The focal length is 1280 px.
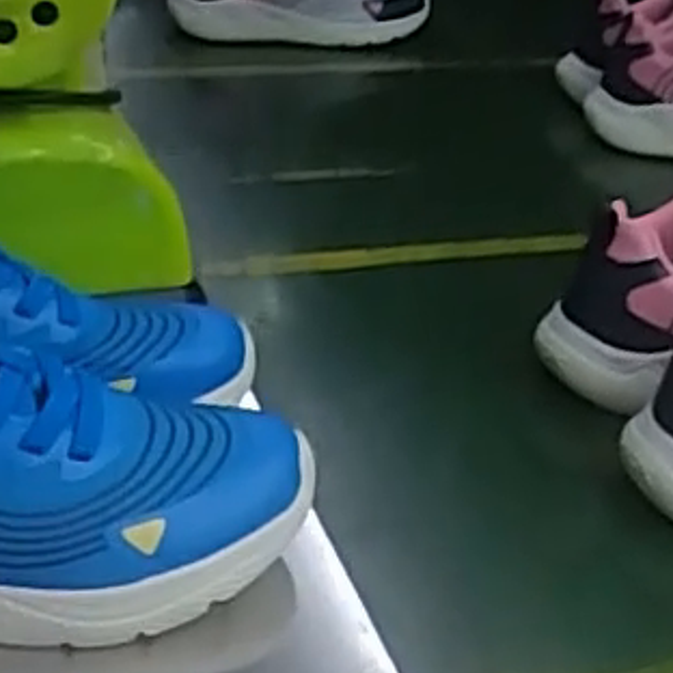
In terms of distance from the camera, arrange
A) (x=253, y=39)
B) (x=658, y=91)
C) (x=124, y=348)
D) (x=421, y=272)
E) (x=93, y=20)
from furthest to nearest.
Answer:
1. (x=253, y=39)
2. (x=658, y=91)
3. (x=421, y=272)
4. (x=93, y=20)
5. (x=124, y=348)

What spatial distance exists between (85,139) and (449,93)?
58.5 cm

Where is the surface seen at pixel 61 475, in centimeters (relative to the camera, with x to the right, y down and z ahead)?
(-8.7, 4.4, 40.7)

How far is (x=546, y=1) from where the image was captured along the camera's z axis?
1.428 metres

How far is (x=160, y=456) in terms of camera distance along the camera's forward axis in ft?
1.419

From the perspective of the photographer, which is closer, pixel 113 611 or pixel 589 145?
pixel 113 611

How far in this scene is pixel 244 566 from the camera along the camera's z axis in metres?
0.422

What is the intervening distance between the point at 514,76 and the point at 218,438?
27.45 inches

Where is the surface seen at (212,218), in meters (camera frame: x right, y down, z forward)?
(-0.082, -0.078, 0.842)

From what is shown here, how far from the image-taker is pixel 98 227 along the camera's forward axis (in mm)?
591

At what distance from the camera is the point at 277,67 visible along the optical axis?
1047mm

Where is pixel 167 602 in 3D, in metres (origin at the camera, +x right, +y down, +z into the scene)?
(-0.054, 0.085, 0.410)

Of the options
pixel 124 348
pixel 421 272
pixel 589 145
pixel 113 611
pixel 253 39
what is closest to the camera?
pixel 113 611

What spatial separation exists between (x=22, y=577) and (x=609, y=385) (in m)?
0.303

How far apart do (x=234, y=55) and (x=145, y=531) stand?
0.751 m

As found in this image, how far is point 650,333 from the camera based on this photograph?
586mm

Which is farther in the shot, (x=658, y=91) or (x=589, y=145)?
(x=589, y=145)

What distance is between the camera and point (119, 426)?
0.430 meters

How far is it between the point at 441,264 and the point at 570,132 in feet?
1.037

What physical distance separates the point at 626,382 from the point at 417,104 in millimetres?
549

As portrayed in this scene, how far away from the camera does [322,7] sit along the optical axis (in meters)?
1.081

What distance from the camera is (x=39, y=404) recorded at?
41.1cm
